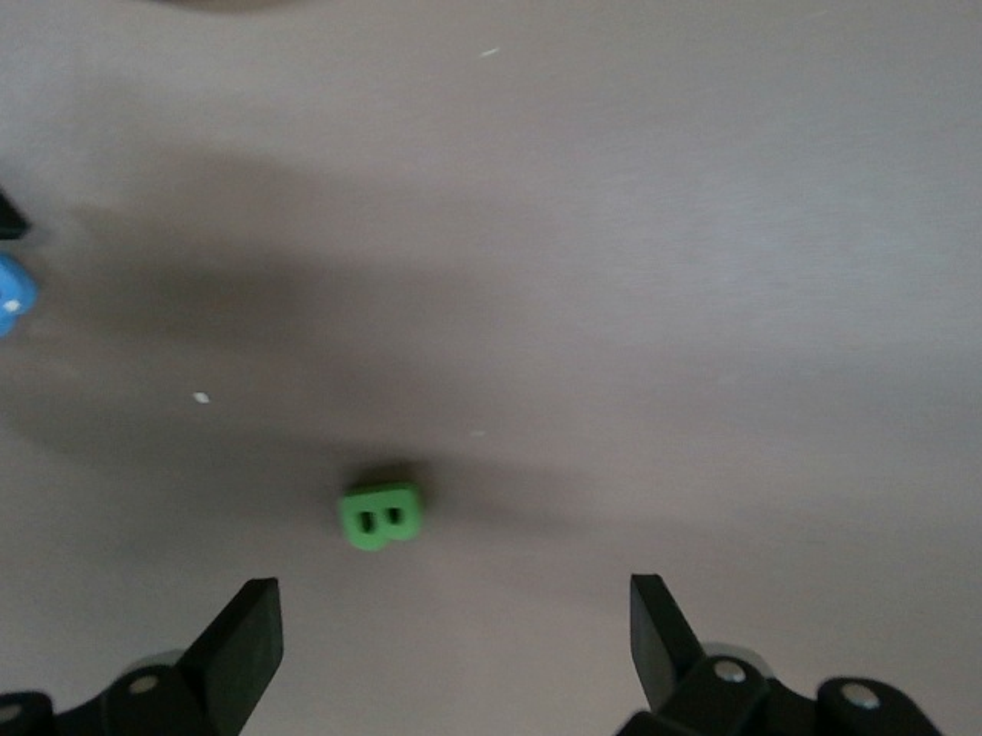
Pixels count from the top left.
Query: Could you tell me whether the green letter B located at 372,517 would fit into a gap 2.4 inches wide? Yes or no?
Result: Yes.
